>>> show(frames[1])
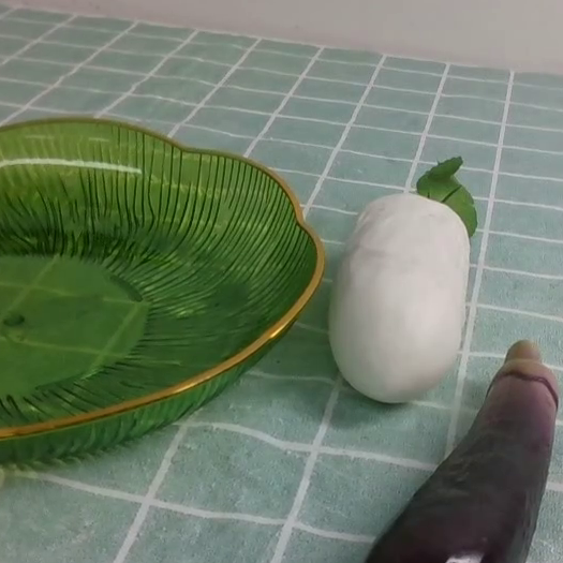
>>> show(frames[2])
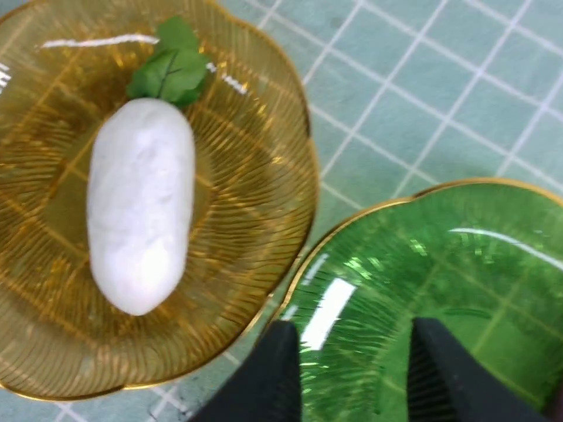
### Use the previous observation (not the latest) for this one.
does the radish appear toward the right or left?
Right.

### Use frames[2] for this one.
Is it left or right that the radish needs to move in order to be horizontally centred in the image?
Right.

